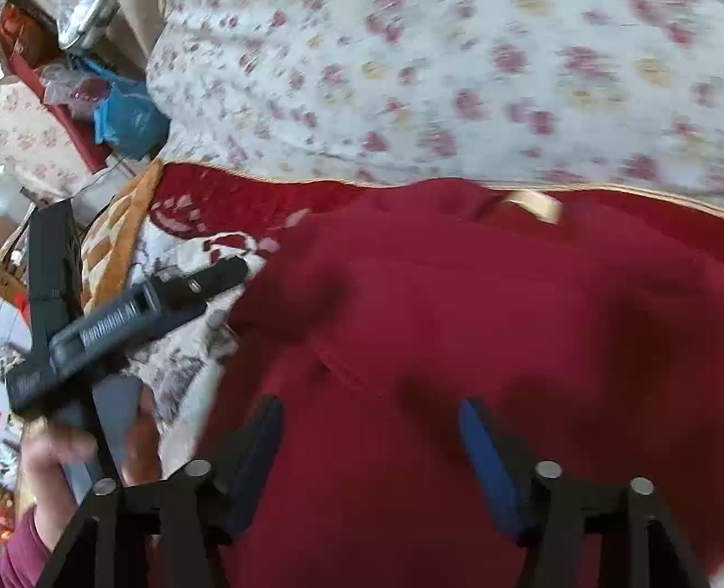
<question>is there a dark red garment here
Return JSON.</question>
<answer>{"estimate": true}</answer>
